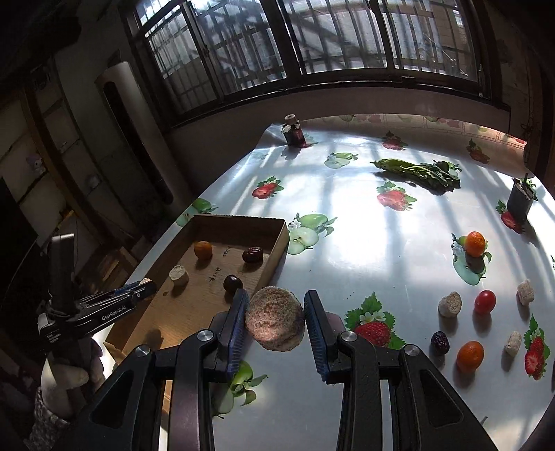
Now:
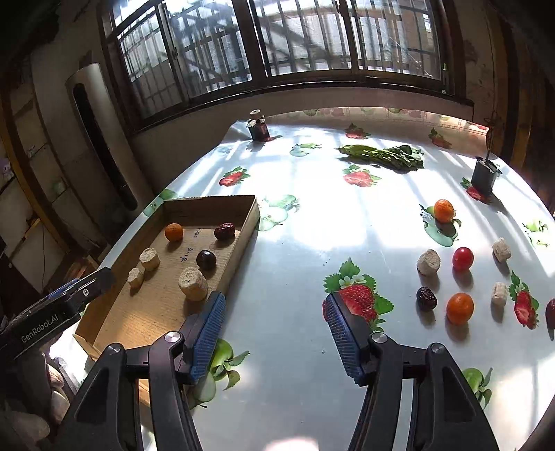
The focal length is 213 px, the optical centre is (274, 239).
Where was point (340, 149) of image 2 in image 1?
[376, 163]
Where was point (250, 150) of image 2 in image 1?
[285, 157]
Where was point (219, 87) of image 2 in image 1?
[253, 84]
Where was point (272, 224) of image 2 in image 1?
[302, 247]
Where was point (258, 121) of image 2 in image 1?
[293, 127]
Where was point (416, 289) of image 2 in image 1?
[432, 332]
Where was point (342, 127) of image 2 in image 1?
[379, 135]
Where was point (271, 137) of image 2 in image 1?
[307, 143]
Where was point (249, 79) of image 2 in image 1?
[283, 77]
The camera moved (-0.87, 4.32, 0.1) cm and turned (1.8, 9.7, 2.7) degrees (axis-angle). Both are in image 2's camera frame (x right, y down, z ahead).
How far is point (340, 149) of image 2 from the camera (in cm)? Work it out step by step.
Same point in image 1: (376, 163)
Lens distortion: too large to triangulate
Depth ≈ 41.9 cm
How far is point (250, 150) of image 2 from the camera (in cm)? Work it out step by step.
Same point in image 1: (285, 157)
Lens distortion: too large to triangulate
Depth ≈ 55.8 cm
